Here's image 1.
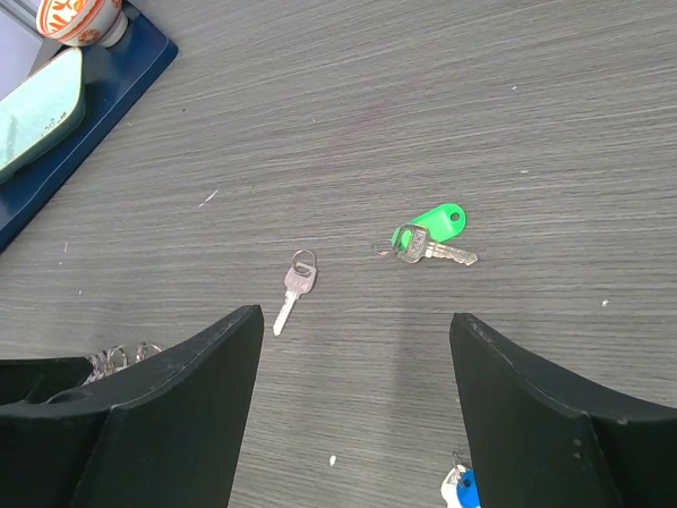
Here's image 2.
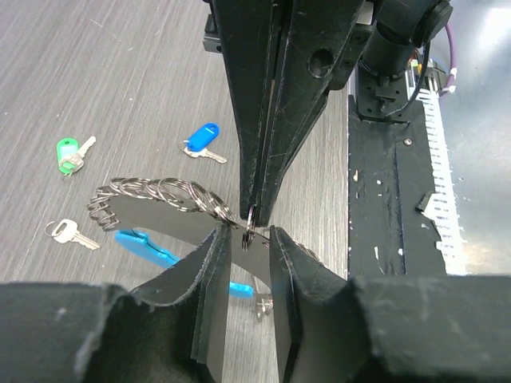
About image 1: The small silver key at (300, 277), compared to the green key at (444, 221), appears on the left side in the image.
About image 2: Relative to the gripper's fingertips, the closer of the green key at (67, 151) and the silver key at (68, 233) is the silver key.
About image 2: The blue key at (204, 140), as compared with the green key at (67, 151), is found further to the right in the image.
